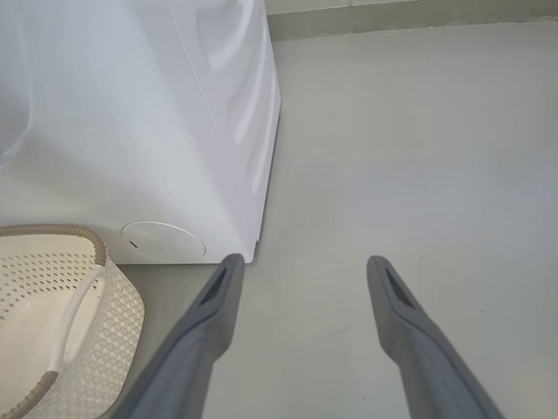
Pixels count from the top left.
Report the point-to-point distance between the point at <556, 360> and the point at <486, 65>. I need it in cm. Answer: 56.6 cm.
i need the depth for the point at <35, 89>
I need it in cm. Answer: 23.4 cm.
Compute the depth of the point at <486, 65> in camera coordinates. I need it in cm. Answer: 60.5 cm.
The point at <276, 232> to the point at <184, 145>, how far in cm? Answer: 22.7 cm.
Determine whether the point at <184, 145> is positioned at a distance of less than 44 cm from the camera. Answer: Yes.
